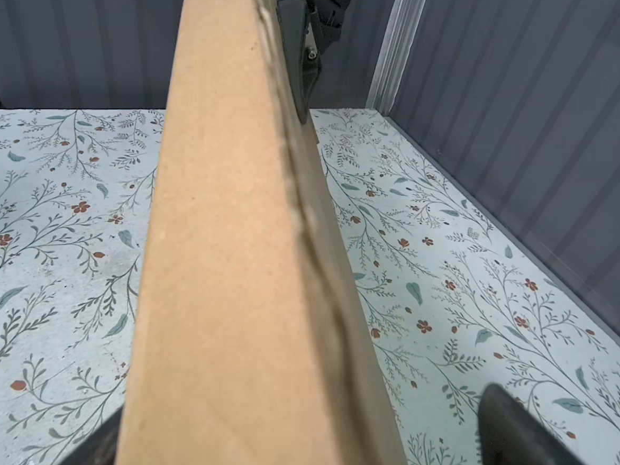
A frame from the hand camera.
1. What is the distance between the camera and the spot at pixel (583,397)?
About 38.1 cm
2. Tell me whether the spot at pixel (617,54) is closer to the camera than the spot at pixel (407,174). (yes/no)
Yes
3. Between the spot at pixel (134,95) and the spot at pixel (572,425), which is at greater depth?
The spot at pixel (134,95)
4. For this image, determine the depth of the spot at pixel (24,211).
About 42.3 cm
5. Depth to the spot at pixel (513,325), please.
About 43.1 cm
